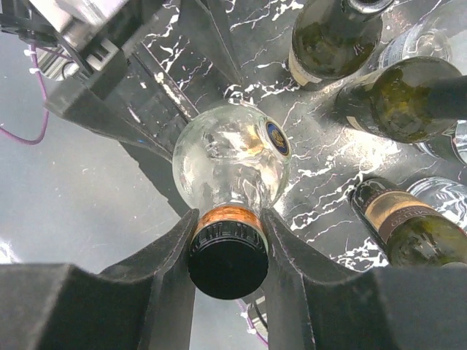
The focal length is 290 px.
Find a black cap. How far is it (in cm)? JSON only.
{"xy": [228, 264], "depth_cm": 10.5}
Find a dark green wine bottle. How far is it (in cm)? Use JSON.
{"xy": [416, 236], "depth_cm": 27.0}
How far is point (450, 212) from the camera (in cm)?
42.4
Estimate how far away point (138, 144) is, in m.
0.21
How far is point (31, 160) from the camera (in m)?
0.54
